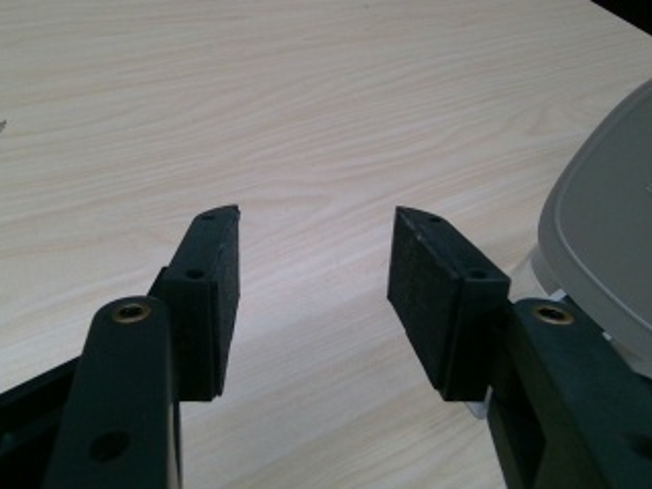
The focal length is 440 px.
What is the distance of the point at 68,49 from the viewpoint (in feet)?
1.162

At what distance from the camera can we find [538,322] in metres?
0.074

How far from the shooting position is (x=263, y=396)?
0.707 ft

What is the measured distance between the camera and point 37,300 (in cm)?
22.1

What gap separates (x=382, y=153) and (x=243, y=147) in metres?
0.105

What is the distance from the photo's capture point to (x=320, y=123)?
1.155 feet

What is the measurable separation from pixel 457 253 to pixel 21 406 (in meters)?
0.081

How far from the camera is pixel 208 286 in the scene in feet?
0.254

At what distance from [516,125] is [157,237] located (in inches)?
12.39

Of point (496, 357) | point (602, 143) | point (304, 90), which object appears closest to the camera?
point (496, 357)

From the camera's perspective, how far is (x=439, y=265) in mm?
89

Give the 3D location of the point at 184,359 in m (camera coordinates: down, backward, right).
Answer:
(0.021, -0.080, -0.026)

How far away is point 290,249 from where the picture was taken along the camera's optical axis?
272 millimetres

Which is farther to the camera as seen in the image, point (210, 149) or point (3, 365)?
point (210, 149)

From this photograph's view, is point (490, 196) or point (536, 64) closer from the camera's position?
point (490, 196)

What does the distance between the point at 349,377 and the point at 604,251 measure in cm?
12.9

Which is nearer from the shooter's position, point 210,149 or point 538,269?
point 538,269

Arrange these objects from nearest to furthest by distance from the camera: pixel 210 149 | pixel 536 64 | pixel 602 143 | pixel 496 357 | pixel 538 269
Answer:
pixel 496 357
pixel 602 143
pixel 538 269
pixel 210 149
pixel 536 64

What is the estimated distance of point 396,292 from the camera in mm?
118

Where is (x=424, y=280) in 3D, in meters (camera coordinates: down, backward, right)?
(0.008, -0.096, 0.021)

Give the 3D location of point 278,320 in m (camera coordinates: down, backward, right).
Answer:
(0.042, -0.241, -0.027)

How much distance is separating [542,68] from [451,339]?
1.550ft

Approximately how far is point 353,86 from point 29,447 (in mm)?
378
